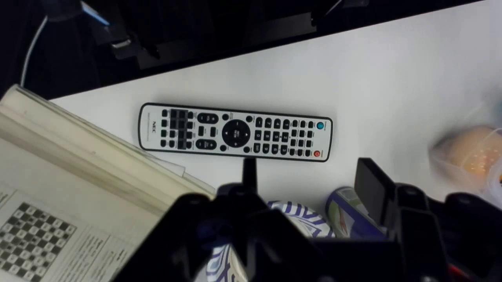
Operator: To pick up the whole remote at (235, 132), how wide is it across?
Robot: 4.9 cm
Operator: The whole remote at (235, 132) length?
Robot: That's around 20.8 cm.
